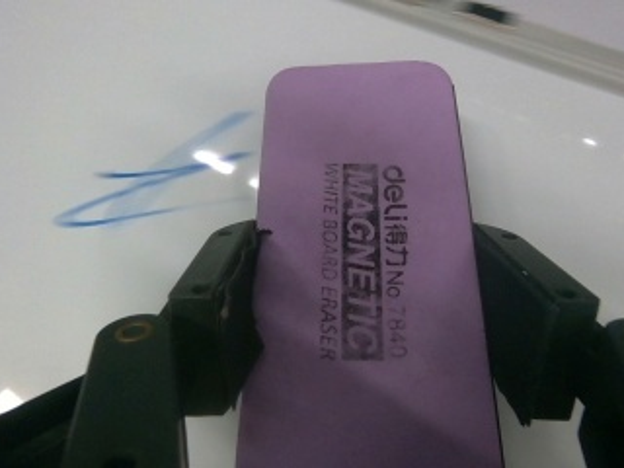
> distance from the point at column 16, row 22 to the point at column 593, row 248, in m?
0.227 metres
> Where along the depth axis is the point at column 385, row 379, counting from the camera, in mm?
76 millimetres
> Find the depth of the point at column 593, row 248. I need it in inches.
4.8 inches
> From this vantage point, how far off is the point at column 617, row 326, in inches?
2.5 inches
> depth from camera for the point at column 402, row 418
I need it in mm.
73 millimetres
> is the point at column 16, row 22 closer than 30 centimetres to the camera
yes
